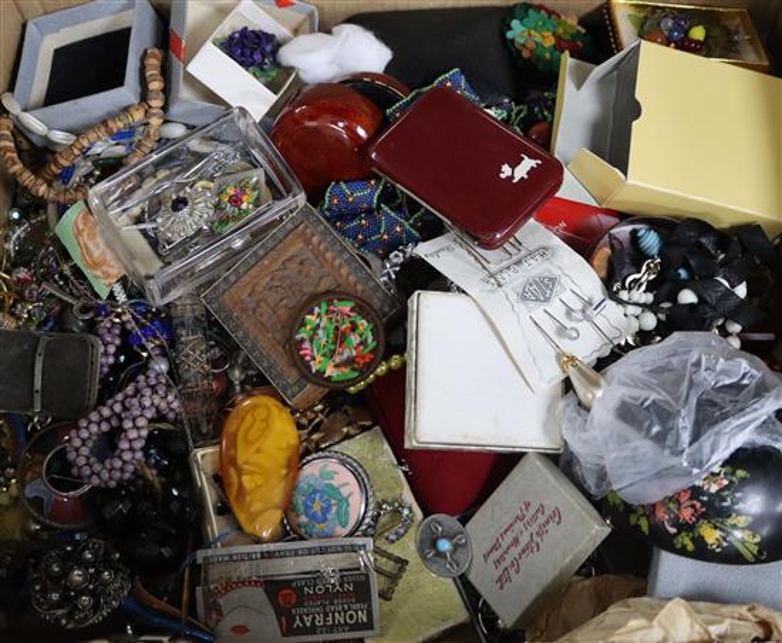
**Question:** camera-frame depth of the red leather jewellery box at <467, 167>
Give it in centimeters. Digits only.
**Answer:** 59.9

